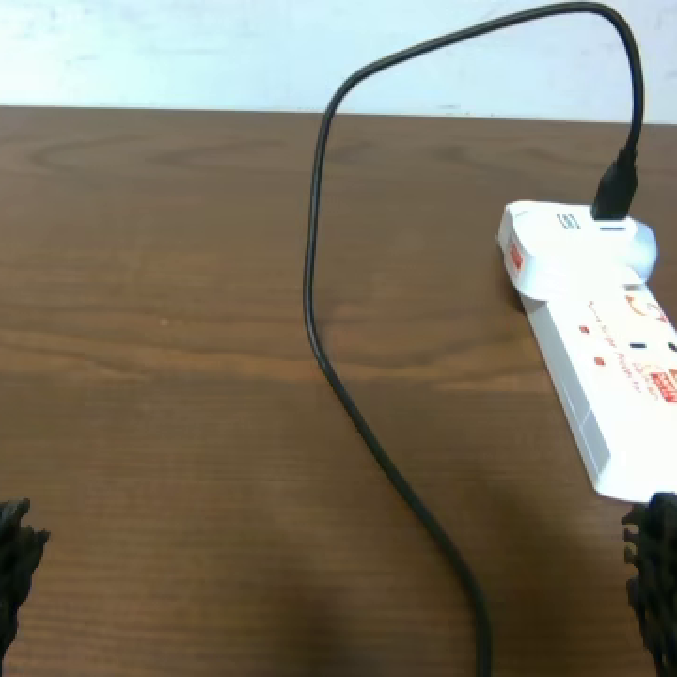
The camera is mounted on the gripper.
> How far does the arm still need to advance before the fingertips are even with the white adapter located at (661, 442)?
126 mm more.
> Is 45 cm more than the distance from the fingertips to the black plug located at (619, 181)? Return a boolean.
true
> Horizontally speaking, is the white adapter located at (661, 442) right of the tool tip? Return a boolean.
true
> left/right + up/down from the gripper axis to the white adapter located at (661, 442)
Go 131 mm right and 64 mm down.
